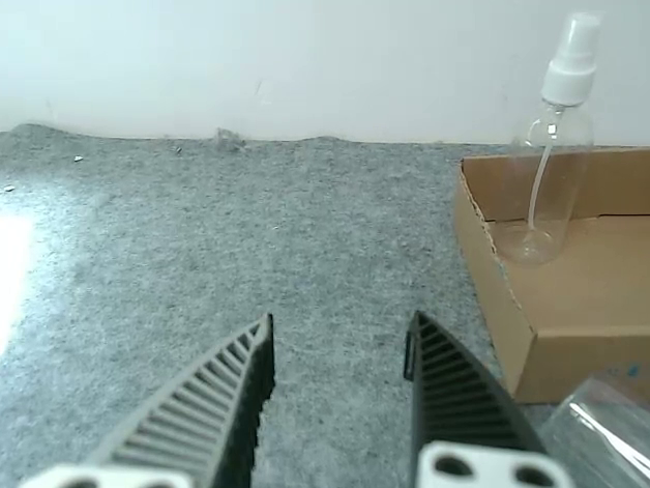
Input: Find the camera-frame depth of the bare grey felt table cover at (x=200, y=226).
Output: About 45.1 centimetres.
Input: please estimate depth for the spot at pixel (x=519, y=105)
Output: About 52.6 centimetres.
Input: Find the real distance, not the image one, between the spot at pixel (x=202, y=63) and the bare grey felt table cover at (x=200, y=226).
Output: About 22.8 centimetres.
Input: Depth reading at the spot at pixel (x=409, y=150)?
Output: About 54.1 centimetres.
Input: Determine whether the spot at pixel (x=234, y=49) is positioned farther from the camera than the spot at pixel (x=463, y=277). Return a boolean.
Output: True
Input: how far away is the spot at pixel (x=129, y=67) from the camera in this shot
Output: About 57.8 centimetres.
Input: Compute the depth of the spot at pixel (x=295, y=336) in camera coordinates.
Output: About 34.0 centimetres.
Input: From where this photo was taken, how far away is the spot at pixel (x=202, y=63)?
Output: About 56.1 centimetres.
